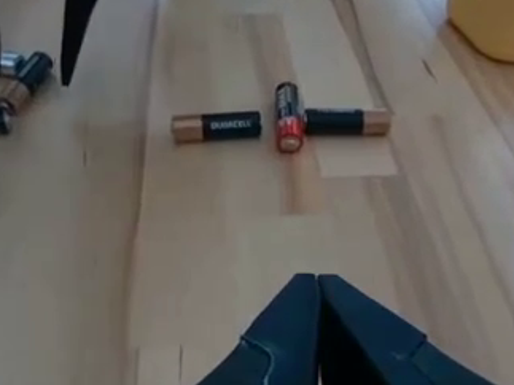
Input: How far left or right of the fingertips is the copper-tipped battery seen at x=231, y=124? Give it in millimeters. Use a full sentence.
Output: Seen from the wrist camera, the copper-tipped battery seen at x=231, y=124 is offset from the fingertips by 28 mm left.
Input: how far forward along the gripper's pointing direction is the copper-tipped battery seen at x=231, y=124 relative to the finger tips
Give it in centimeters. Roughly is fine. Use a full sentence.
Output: The forward distance from the fingertips along the gripper's axis to the copper-tipped battery seen at x=231, y=124 is 18 cm.
